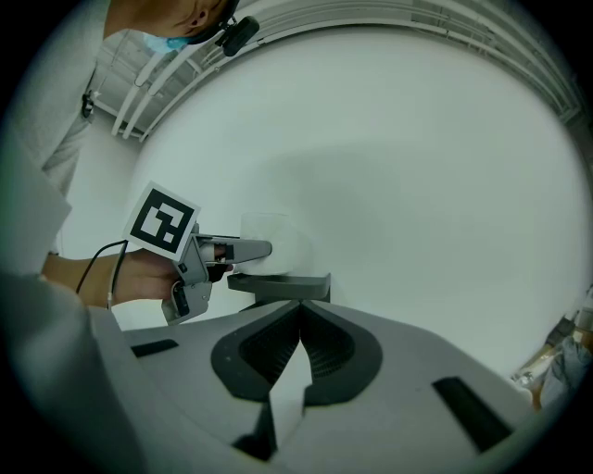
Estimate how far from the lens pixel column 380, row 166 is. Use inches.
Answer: 9.8 inches
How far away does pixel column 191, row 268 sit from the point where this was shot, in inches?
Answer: 5.2 inches
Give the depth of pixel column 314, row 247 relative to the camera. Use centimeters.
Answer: 26.9 centimeters
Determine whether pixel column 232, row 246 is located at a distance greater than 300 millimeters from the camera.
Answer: No
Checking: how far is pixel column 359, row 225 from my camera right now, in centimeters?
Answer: 24.9 centimeters
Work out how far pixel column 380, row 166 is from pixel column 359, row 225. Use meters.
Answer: 0.136 meters
